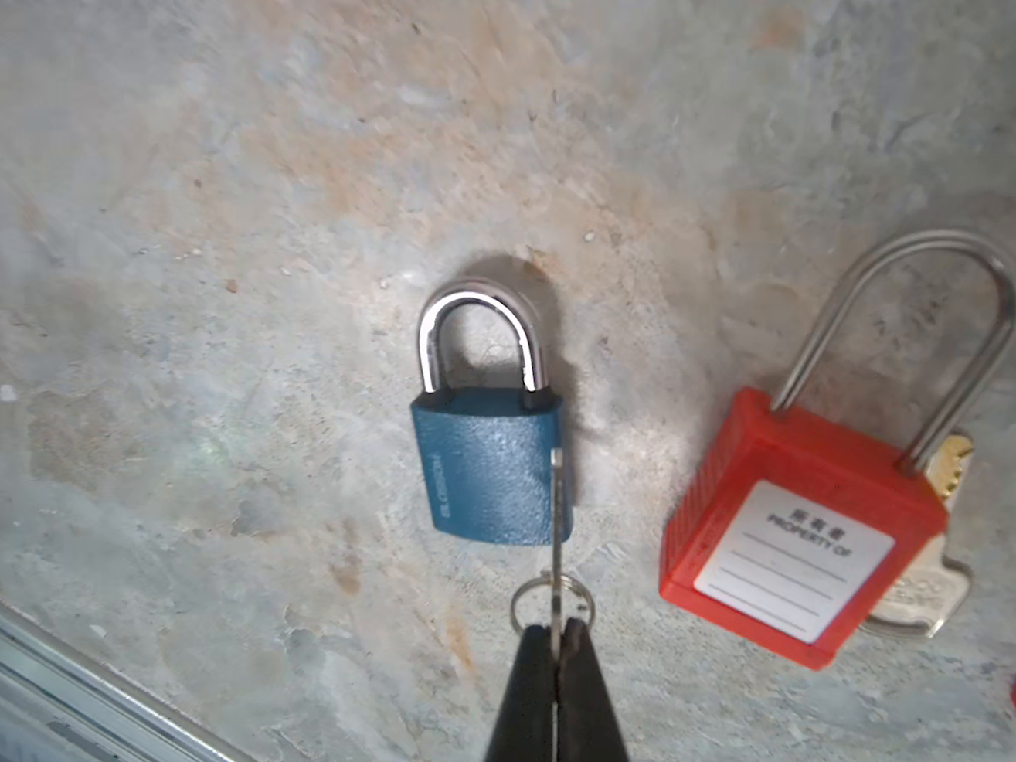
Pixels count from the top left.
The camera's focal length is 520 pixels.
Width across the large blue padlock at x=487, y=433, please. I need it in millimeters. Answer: approx. 35 millimeters
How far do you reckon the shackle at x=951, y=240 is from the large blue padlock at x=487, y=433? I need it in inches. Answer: approx. 3.9 inches
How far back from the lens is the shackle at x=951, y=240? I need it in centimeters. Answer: approx. 9.5 centimeters
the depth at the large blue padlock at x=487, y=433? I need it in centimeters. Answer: approx. 12.0 centimeters
